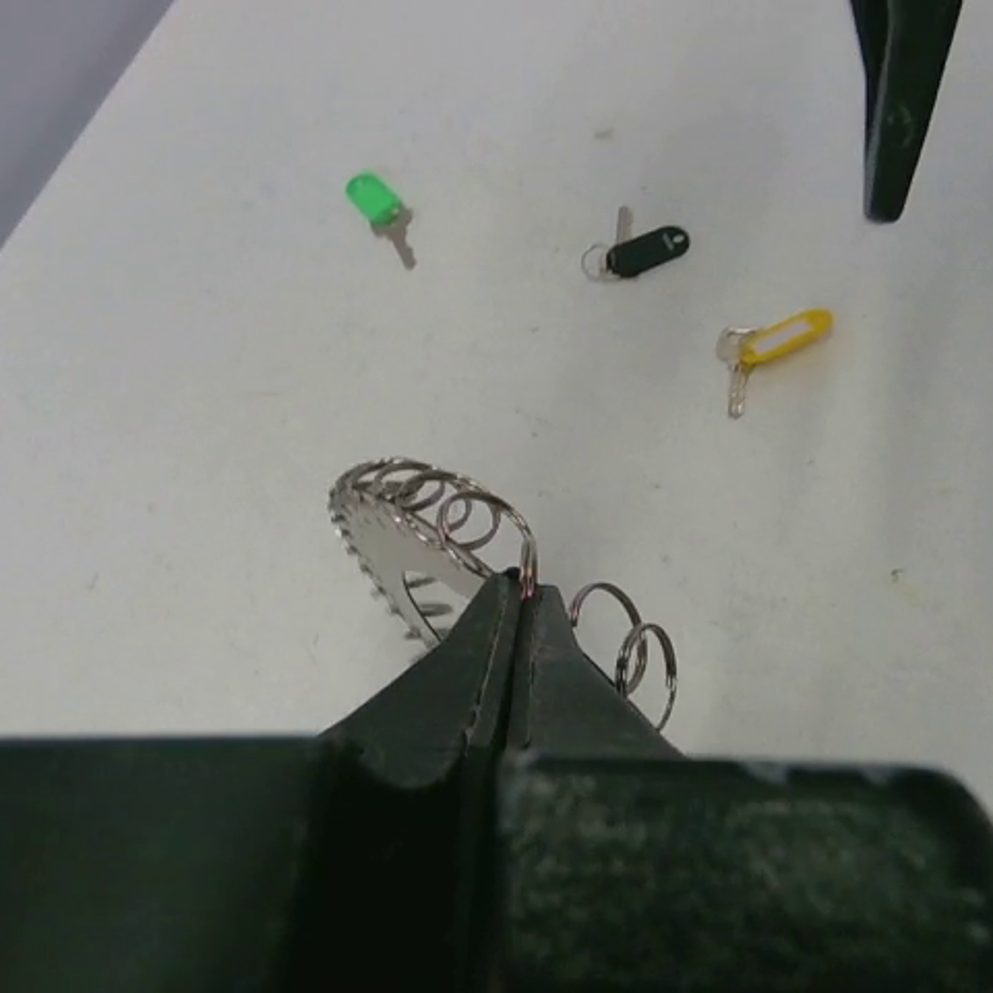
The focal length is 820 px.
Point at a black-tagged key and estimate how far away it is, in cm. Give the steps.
Pixel: (660, 247)
Edges: (607, 268), (687, 234)
Size in pixels = sqrt((687 - 607)**2 + (268 - 234)**2) = 87 px
True size ~ 4.9 cm
Depth = focal length * true size / size in pixels = 820 * 4.9 / 87 = 46.2 cm
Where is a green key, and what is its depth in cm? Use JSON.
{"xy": [371, 195], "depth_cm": 50.1}
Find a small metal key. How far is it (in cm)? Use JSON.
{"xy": [394, 228], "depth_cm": 49.2}
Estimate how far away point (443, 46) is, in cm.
55.2
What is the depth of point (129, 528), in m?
0.438
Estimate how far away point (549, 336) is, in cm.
44.2
